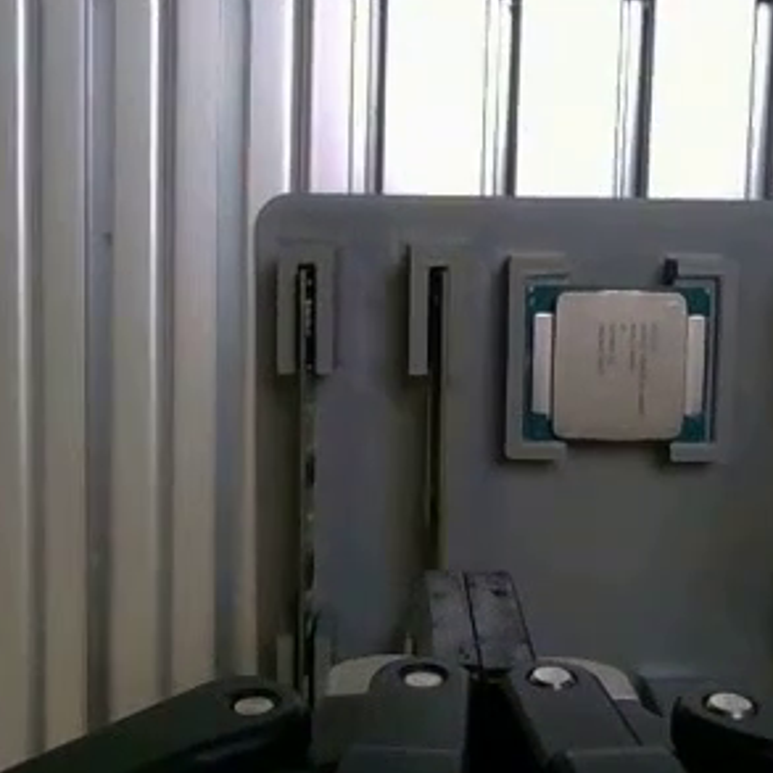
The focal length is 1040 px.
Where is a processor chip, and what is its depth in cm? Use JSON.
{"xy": [616, 368], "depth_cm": 29.3}
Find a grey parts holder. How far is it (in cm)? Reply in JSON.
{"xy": [652, 555], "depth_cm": 31.2}
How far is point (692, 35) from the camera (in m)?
0.306
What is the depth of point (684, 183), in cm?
30.9
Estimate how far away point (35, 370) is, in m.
0.315
